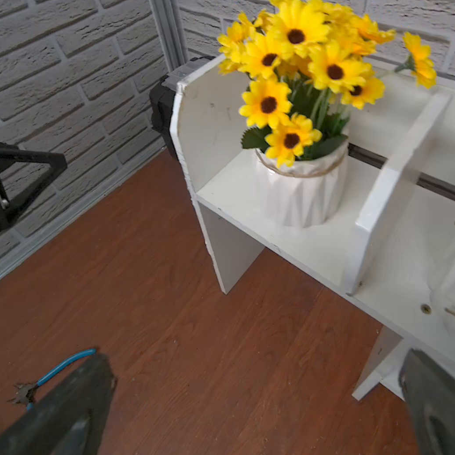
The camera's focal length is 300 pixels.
What distance along the pointing axis separates the jaws from the twine-tied white sunflower pot located at (299, 191)? ~16.8 cm
Is the gripper lined up with the twine-tied white sunflower pot located at (299, 191) to within 2 cm? Write 1 for yes and 0 for no. 0
